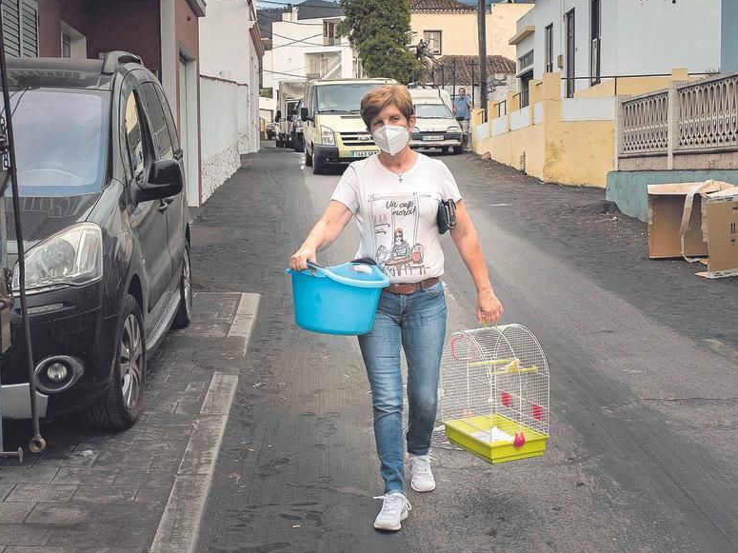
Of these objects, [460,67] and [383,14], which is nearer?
[383,14]

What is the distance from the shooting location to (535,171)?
2473 centimetres

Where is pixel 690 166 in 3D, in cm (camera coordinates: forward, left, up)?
(1457, -420, 144)

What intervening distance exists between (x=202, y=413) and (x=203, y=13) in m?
15.6

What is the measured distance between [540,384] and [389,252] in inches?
96.3

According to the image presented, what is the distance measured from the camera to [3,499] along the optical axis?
17.2ft

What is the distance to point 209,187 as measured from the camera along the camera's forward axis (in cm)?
2088

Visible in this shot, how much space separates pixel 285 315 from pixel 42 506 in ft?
16.4

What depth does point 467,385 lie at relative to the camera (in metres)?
5.78

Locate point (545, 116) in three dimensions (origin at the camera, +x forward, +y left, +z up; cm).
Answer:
(2381, -375, 341)

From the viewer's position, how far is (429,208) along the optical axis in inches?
192

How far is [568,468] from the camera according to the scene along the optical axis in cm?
567

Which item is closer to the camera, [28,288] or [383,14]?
[28,288]

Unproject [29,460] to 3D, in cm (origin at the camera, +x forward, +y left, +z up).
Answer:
(582, 178, -96)

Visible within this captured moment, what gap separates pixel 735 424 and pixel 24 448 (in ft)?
13.0

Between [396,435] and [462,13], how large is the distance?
75613mm

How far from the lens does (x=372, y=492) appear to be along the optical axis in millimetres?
5371

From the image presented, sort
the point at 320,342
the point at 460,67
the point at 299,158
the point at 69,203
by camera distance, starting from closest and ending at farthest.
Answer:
the point at 69,203 < the point at 320,342 < the point at 299,158 < the point at 460,67

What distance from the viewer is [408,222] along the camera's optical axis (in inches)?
192

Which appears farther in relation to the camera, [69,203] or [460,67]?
[460,67]

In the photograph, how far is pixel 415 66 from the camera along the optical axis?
55116 millimetres

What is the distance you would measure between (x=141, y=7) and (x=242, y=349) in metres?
8.88

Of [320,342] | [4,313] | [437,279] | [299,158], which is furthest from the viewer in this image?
[299,158]
